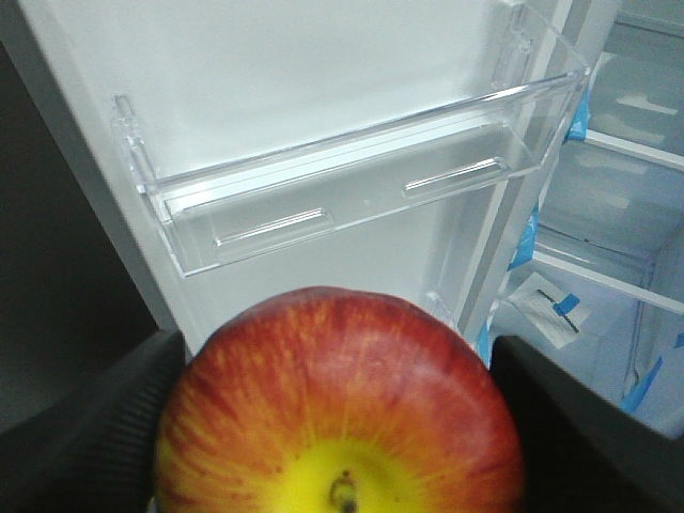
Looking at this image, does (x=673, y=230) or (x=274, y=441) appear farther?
(x=673, y=230)

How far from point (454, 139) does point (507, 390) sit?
321 millimetres

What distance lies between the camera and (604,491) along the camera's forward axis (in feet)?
0.23

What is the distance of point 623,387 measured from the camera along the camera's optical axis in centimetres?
103.8

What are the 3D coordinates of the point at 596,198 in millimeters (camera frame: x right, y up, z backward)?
(566, 91, -1172)

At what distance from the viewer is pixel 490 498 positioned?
8.8cm

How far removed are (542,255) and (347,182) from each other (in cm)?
62.2

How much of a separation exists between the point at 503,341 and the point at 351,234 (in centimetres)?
39.7

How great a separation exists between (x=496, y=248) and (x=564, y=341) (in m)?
0.58

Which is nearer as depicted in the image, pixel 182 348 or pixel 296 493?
pixel 296 493

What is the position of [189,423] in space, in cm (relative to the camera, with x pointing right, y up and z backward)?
(-2.6, -3.2, -9.2)

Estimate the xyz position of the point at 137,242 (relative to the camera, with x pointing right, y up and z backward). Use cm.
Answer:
(-13.4, -0.2, -35.2)

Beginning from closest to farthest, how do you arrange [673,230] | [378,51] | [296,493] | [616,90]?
[296,493] < [378,51] < [616,90] < [673,230]

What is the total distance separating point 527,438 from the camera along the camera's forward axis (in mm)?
96

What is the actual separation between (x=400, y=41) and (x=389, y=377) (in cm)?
31.9

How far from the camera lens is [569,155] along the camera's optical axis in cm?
111.1

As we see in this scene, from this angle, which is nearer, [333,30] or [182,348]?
[182,348]

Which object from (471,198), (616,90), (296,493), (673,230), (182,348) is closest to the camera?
(296,493)

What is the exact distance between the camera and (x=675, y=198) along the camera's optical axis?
1.08m

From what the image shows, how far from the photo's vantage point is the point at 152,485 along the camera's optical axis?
9.5 cm

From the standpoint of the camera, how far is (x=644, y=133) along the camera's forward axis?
40.18 inches

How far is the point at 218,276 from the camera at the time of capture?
1.510 feet
